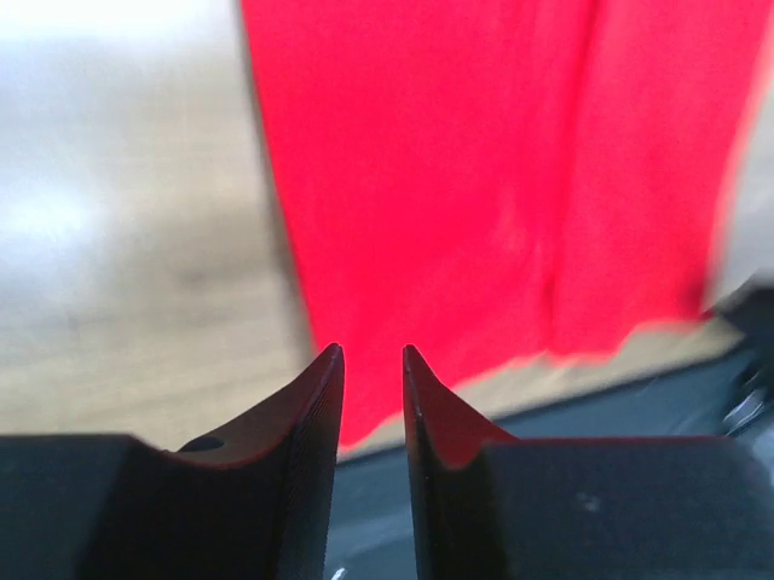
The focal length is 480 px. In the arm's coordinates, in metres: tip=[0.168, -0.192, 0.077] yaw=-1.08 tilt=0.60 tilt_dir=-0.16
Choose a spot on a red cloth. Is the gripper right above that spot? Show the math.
Red cloth: pixel (484, 181)
Where the gripper would land: (319, 287)
Offset right in the image ≈ 0.077 m
Offset up in the image ≈ 0.040 m
Image right, in the arm's axes = (cos(yaw), sin(yaw)) = (cos(-1.08), sin(-1.08)) = (0.471, -0.882)
Image up, in the arm's axes = (-sin(yaw), cos(yaw)) = (0.882, 0.471)
Move = offset right · image right + offset up · image up = 0.077 · (0.471, -0.882) + 0.040 · (0.882, 0.471) = (0.072, -0.049) m
Target = tip + move = (0.168, -0.192) + (0.072, -0.049) = (0.240, -0.241) m
Length of the move = √(0.072² + (-0.049)²) = 0.087 m
Lined up (within 0.02 m)? 0.087 ≥ 0.02, so no
